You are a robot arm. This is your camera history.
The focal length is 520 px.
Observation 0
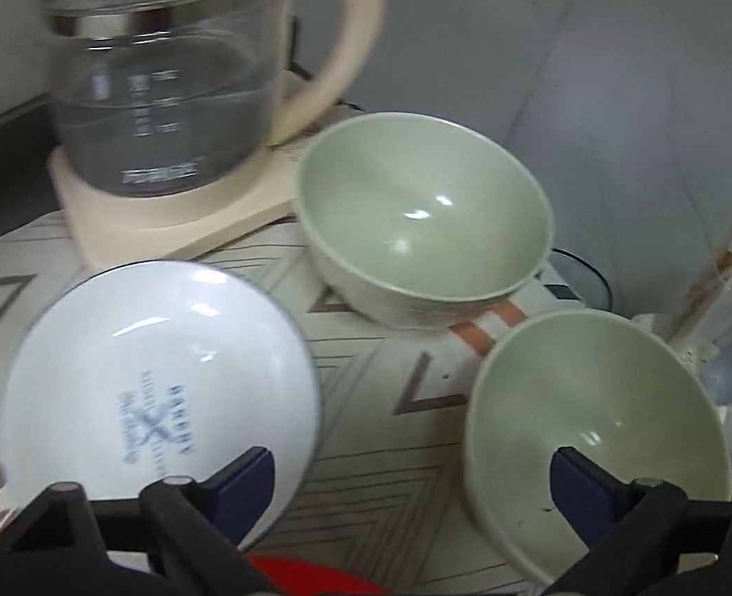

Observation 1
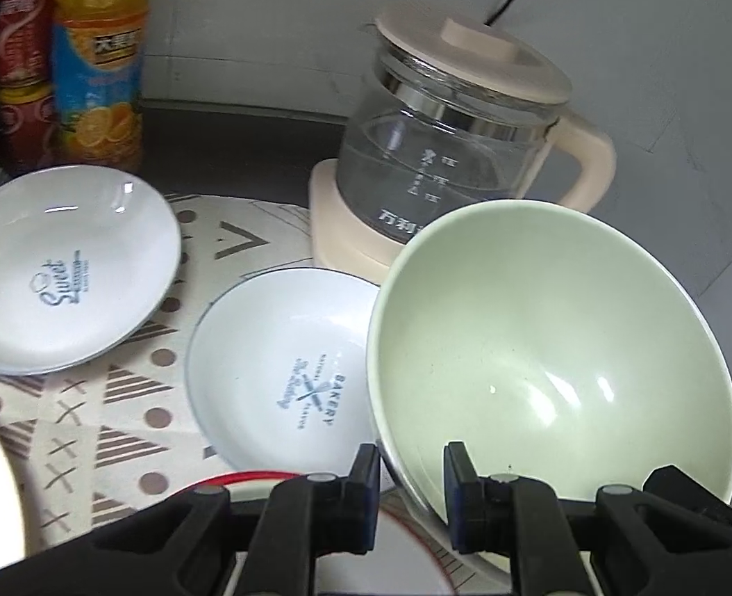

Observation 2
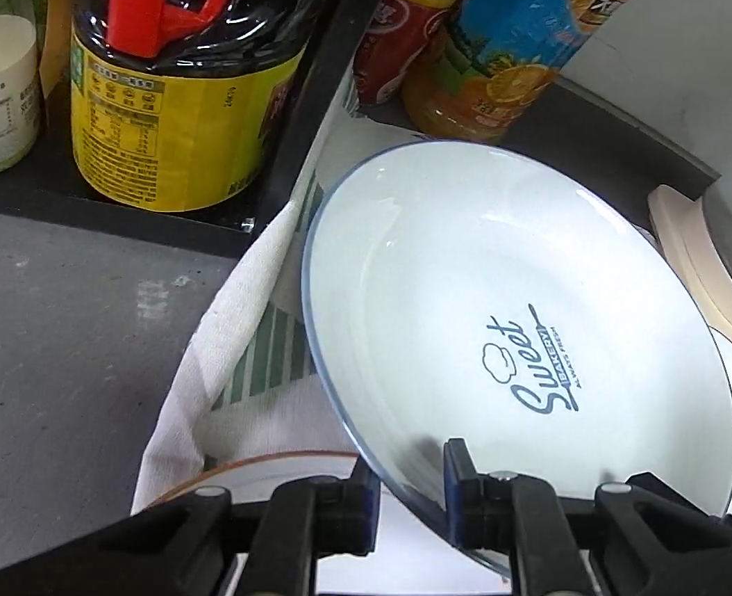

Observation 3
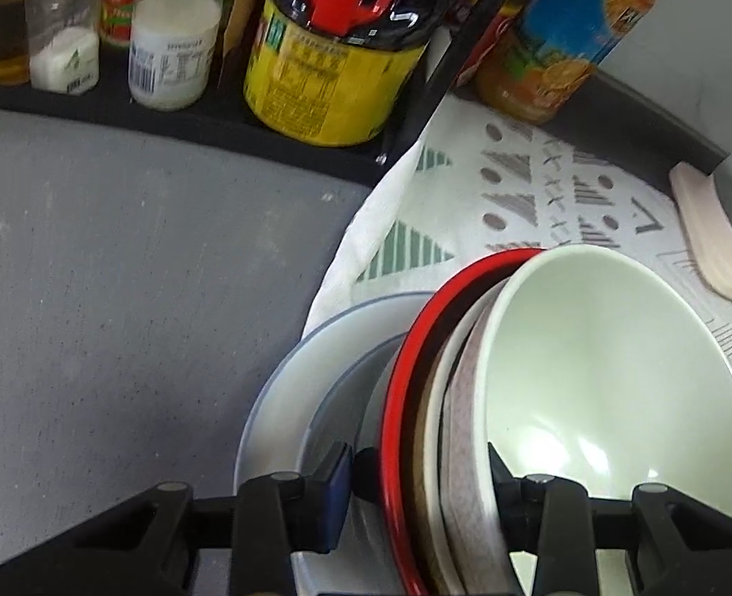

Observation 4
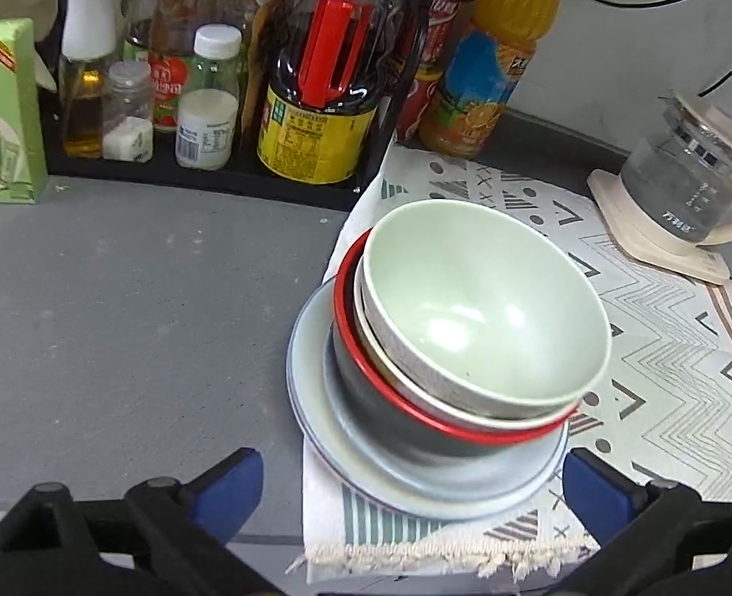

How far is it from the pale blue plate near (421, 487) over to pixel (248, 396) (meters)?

0.130 meters.

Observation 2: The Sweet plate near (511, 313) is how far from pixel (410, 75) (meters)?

0.186 meters.

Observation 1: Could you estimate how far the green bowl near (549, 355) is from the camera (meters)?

0.220 meters.

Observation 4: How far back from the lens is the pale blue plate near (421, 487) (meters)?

0.280 meters.

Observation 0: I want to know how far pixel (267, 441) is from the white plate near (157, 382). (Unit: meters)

0.069 meters.

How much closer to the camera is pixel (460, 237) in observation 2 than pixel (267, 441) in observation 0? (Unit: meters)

0.036 meters.

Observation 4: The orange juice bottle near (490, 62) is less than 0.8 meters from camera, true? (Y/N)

Y.

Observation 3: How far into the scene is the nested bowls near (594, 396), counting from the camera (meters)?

0.193 meters.

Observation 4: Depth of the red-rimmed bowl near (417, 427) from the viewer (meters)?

0.259 meters.

